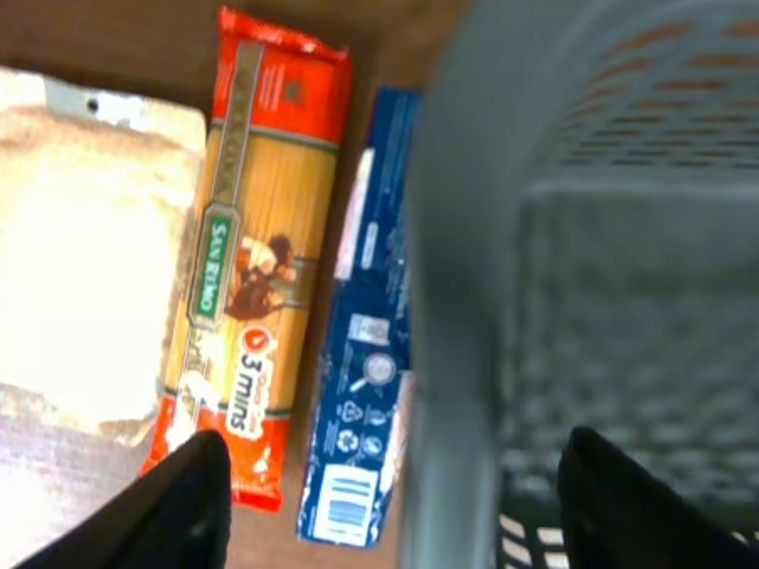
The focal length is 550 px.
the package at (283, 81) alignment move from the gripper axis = Left 8.2 cm; up 2.6 cm.
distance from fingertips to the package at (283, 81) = 30.2 cm.
